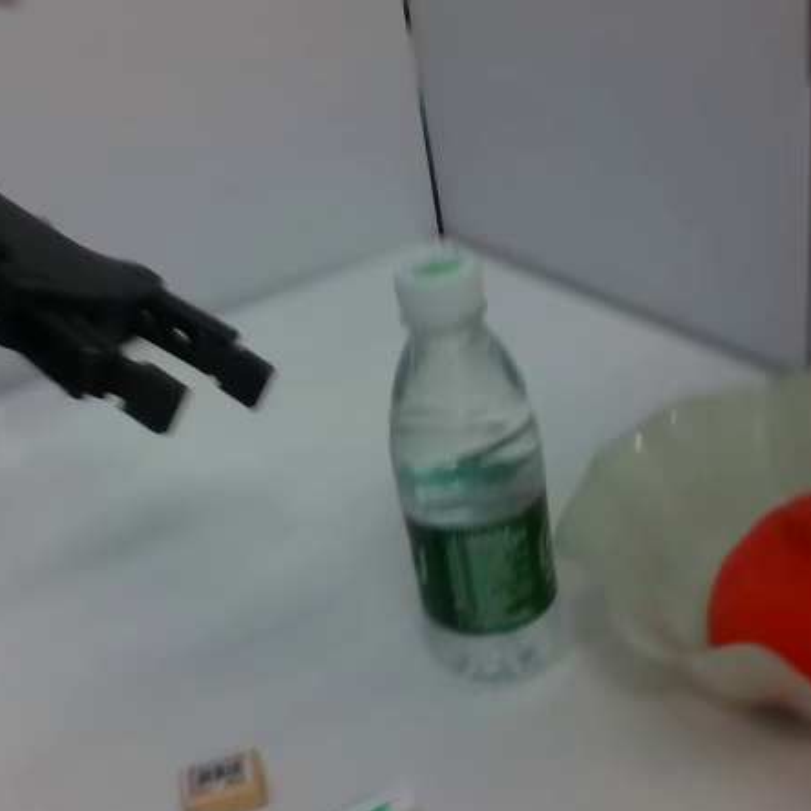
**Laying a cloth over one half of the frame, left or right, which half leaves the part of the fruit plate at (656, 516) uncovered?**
Left

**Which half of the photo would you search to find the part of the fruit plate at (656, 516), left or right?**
Right

